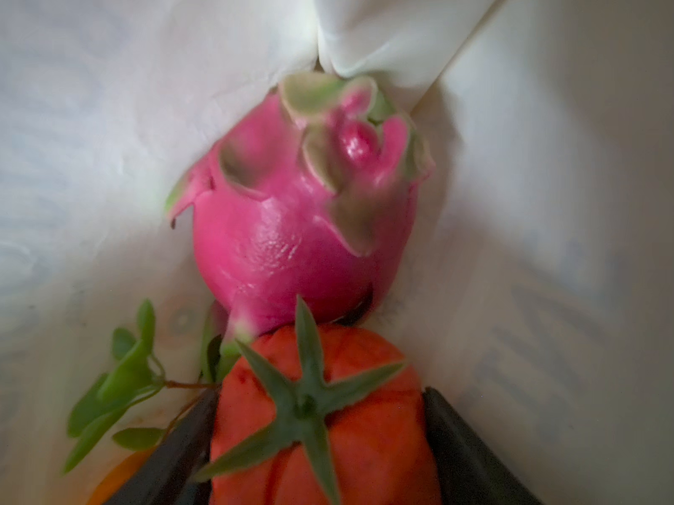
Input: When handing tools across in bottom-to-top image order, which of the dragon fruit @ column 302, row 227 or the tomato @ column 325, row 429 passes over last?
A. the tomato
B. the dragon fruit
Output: B.
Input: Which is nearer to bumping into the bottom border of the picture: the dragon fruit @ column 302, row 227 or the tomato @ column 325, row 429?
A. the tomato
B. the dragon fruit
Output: A.
